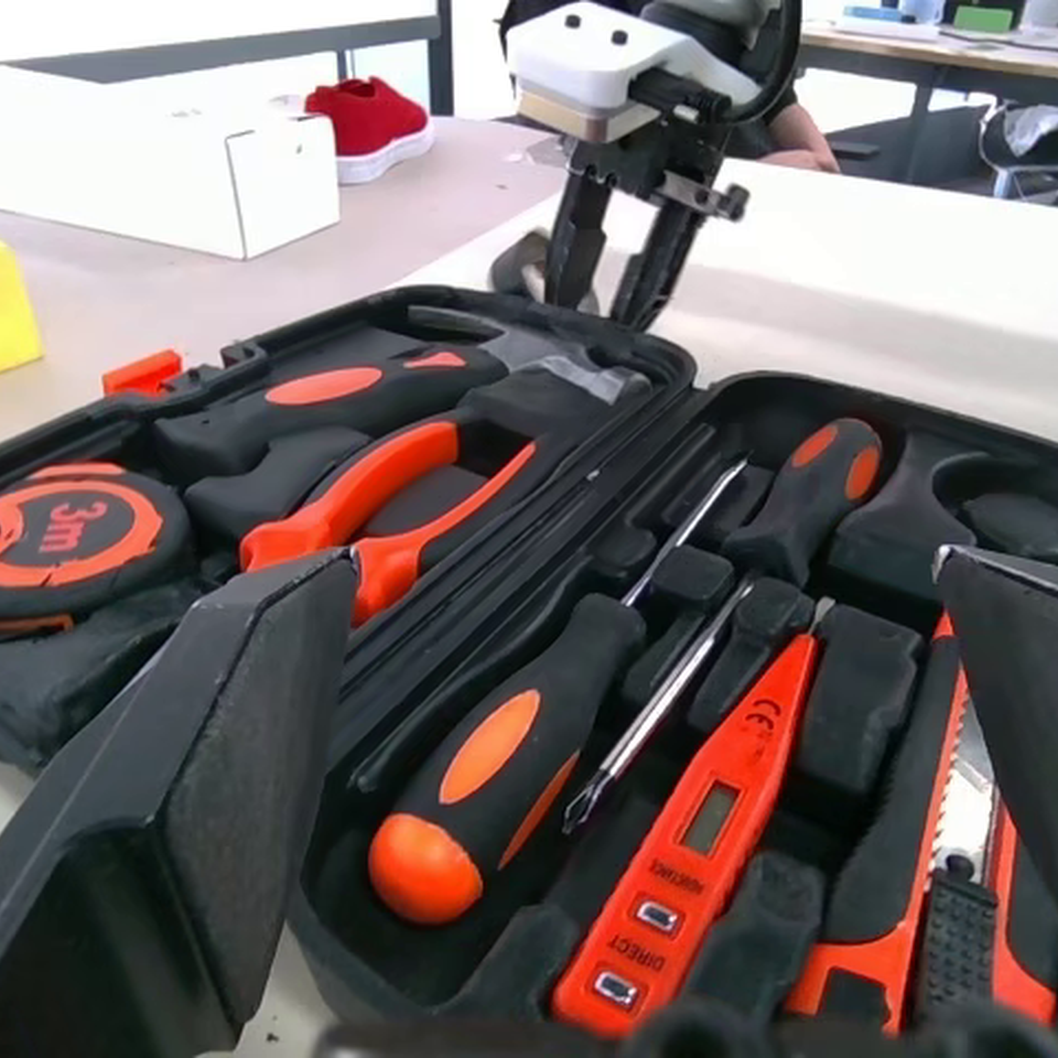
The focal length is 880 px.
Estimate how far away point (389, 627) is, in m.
0.189
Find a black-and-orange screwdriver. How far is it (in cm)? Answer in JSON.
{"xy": [479, 794], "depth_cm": 15.9}
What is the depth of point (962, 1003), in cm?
13.7
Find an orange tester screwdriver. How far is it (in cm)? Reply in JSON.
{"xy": [635, 957], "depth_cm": 13.8}
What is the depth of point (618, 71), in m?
0.253
